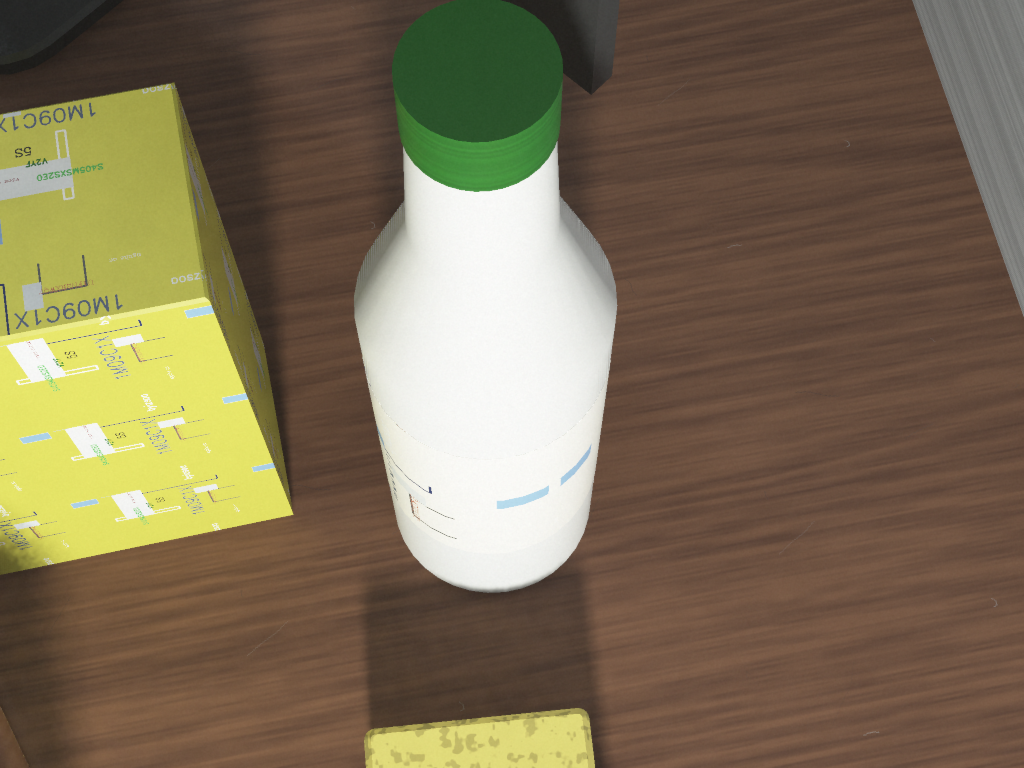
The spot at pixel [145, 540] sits 19.2 in from the camera.
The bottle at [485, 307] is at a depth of 13.1 in.
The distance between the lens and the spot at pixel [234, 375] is 15.5 in.
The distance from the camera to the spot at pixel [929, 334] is 20.4 in.
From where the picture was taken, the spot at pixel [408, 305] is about 13.4 in away.
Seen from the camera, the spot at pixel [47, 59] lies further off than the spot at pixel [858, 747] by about 3.5 in.
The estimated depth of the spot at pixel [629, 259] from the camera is 20.8 in.
